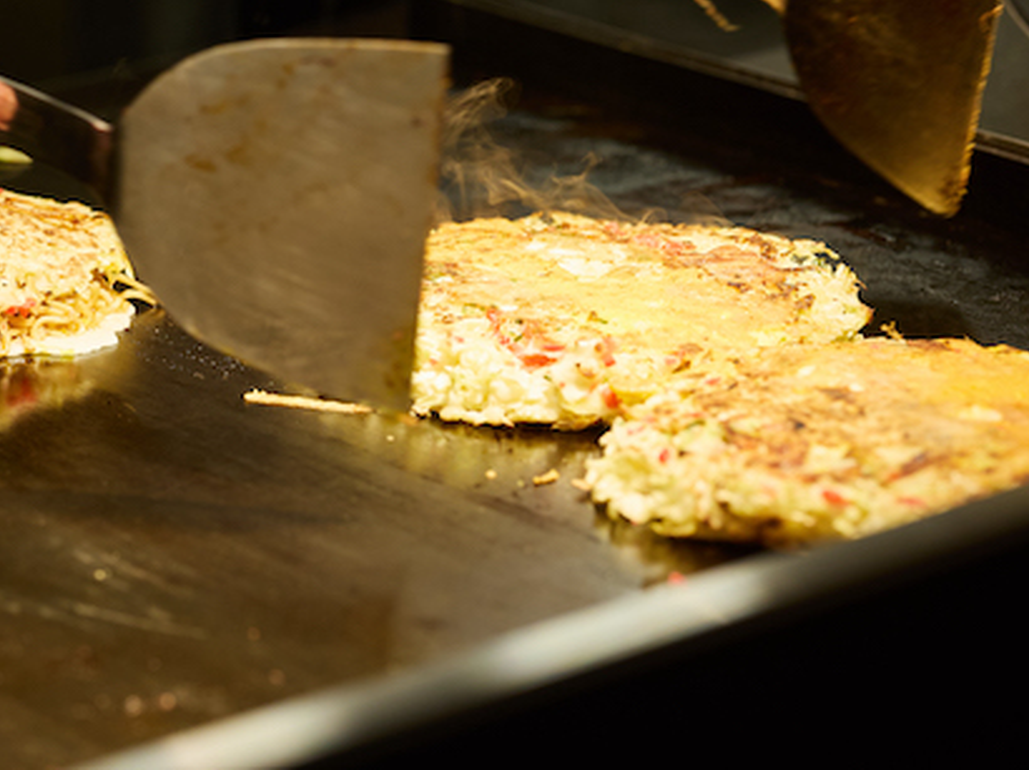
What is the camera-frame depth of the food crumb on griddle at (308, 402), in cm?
102.7
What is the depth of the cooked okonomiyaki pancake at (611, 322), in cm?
106.2
